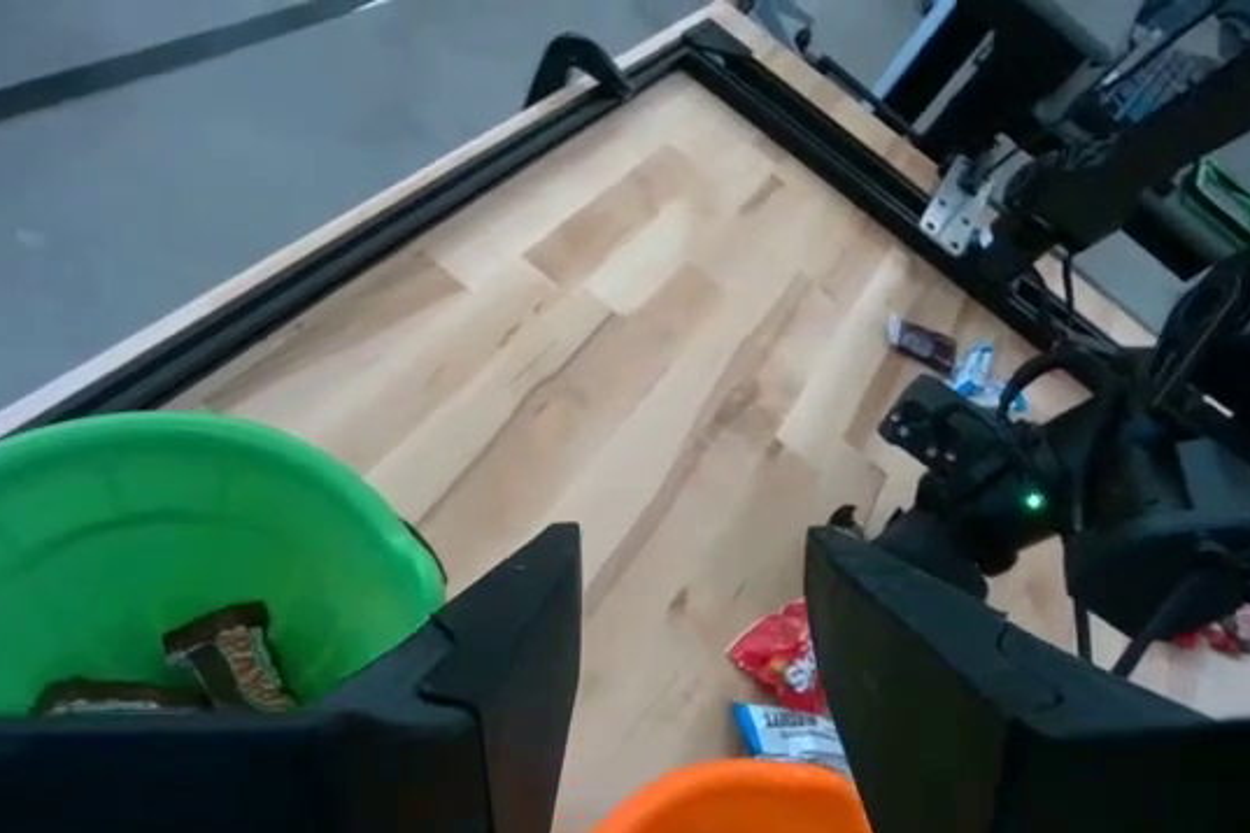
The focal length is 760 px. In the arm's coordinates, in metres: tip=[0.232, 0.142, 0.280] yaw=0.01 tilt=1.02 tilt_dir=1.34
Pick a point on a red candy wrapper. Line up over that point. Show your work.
Red candy wrapper: at (769, 650)
Where the gripper would land: (418, 828)
Offset right in the picture ≈ 0.182 m
Offset up in the picture ≈ 0.100 m
Picture right, in the arm's axes = (cos(yaw), sin(yaw)) = (cos(0.01), sin(0.01)) = (1.000, 0.010)
Picture up, in the arm's axes = (-sin(yaw), cos(yaw)) = (-0.010, 1.000)
Move = offset right · picture right + offset up · picture up = 0.182 · (1.000, 0.010) + 0.100 · (-0.010, 1.000) = (0.181, 0.102) m
New position = tip + move = (0.232, 0.142) + (0.181, 0.102) = (0.413, 0.244) m
Distance to move = √(0.181² + 0.102²) = 0.208 m
Already lined up (within 0.02 m)? 0.208 ≥ 0.02, so no
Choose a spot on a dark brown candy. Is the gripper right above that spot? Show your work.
Dark brown candy: at (75, 696)
Where the gripper would land: (418, 828)
Offset right in the picture ≈ -0.138 m
Offset up in the picture ≈ 0.032 m
Picture right, in the arm's axes = (cos(yaw), sin(yaw)) = (cos(0.01), sin(0.01)) = (1.000, 0.010)
Picture up, in the arm's axes = (-sin(yaw), cos(yaw)) = (-0.010, 1.000)
Move = offset right · picture right + offset up · picture up = -0.138 · (1.000, 0.010) + 0.032 · (-0.010, 1.000) = (-0.138, 0.031) m
New position = tip + move = (0.232, 0.142) + (-0.138, 0.031) = (0.094, 0.173) m
Distance to move = √((-0.138)² + 0.031²) = 0.141 m
Lined up (within 0.02 m)? 0.141 ≥ 0.02, so no
